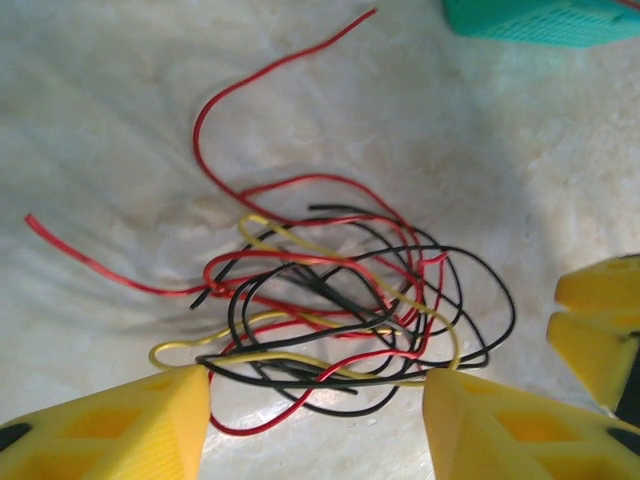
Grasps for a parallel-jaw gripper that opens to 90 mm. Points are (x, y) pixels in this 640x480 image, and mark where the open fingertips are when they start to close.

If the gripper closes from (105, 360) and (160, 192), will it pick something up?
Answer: No

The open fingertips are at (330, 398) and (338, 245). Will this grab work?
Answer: Yes

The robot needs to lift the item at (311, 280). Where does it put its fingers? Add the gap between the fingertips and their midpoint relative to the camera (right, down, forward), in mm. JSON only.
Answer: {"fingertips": [[320, 400], [339, 243]], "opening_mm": 90, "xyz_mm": [10, 45, 228]}

